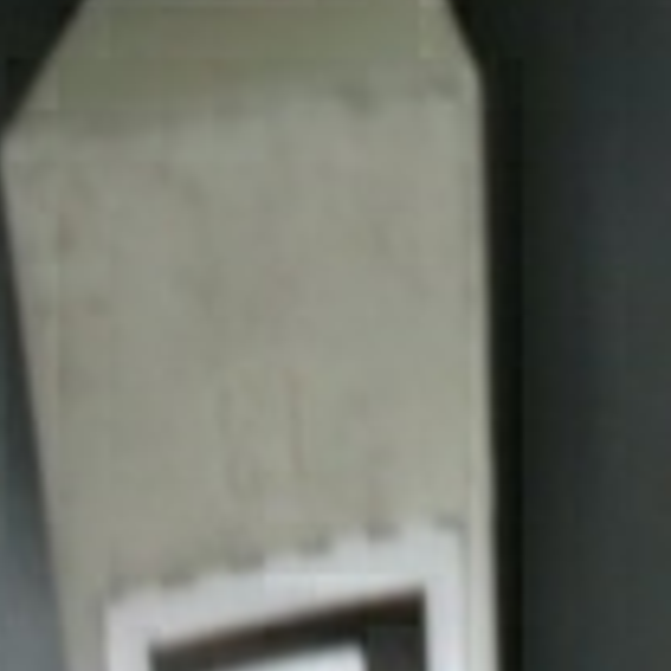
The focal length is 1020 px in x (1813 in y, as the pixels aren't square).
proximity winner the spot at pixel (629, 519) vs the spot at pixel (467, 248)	The spot at pixel (467, 248)
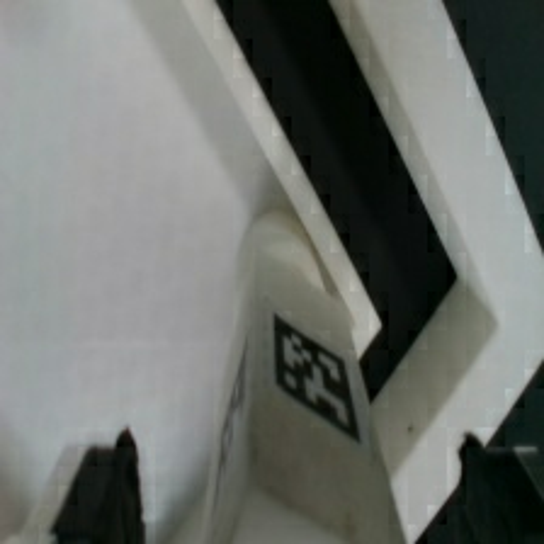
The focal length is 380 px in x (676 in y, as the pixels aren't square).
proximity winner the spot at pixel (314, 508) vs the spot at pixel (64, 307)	The spot at pixel (314, 508)
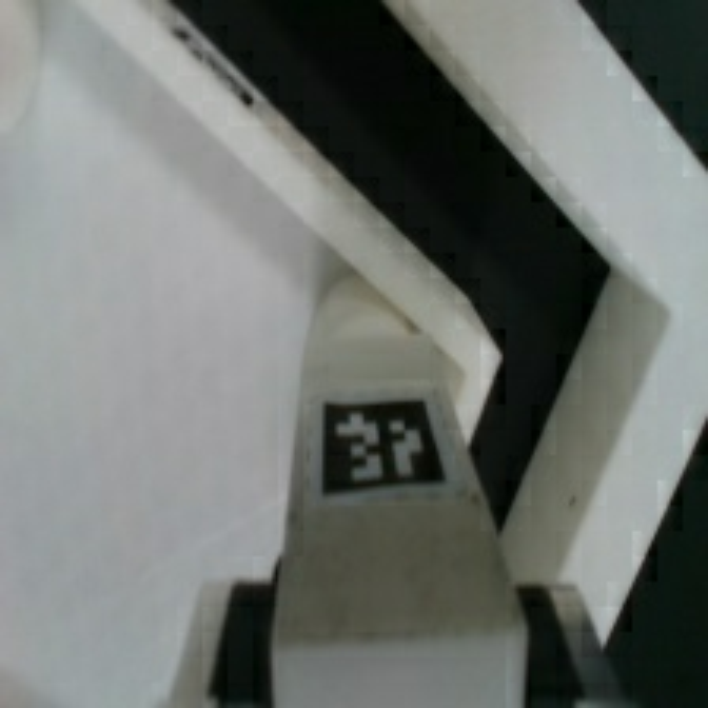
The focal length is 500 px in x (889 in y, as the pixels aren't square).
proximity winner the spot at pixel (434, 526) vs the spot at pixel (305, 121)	The spot at pixel (434, 526)
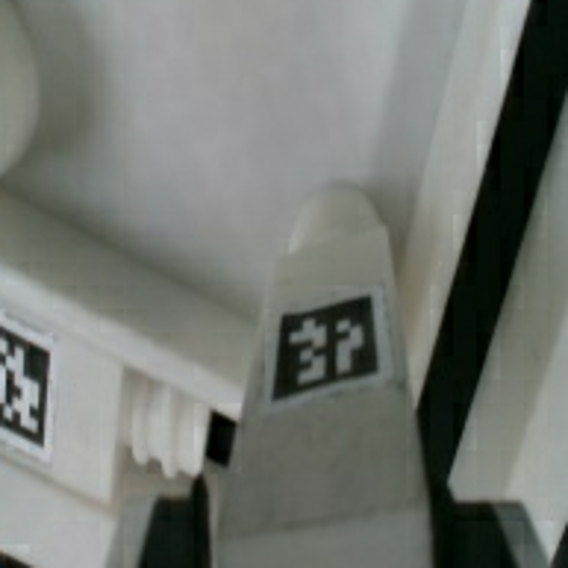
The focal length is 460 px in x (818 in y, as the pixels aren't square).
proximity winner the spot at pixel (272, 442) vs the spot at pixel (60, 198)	The spot at pixel (272, 442)
